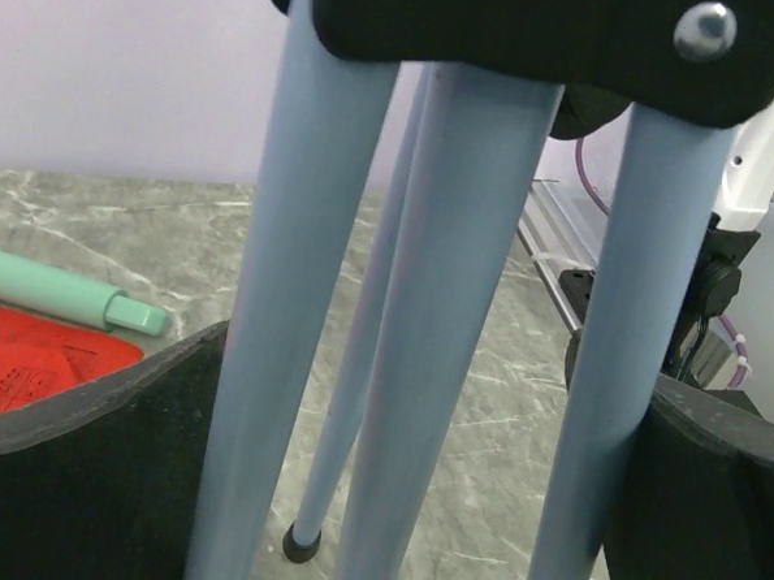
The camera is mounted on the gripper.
<question>If you ran a tape measure from the lens to each object, which of the tripod legs near (x=446, y=320) or the mint-green microphone near (x=4, y=280) would give the smaller reading?</question>
<answer>the tripod legs</answer>
<question>Suppose wrapping paper unrolled sideways across the frame reached the tripod legs near (x=446, y=320) first and the mint-green microphone near (x=4, y=280) second. Which edge, left or right, did it start at?</question>
<answer>right</answer>
<question>If the tripod legs near (x=446, y=320) were knocked directly away from the mint-green microphone near (x=4, y=280), would it slide toward the right or left edge of the picture?</question>
<answer>right</answer>
